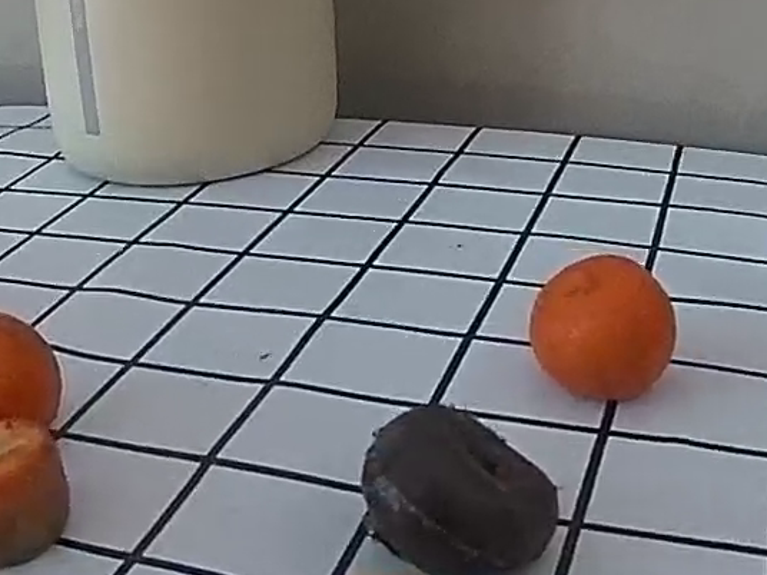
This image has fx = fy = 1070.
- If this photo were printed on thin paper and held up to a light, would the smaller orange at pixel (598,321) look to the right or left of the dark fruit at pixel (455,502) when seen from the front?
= right
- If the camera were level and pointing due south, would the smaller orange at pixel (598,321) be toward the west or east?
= west
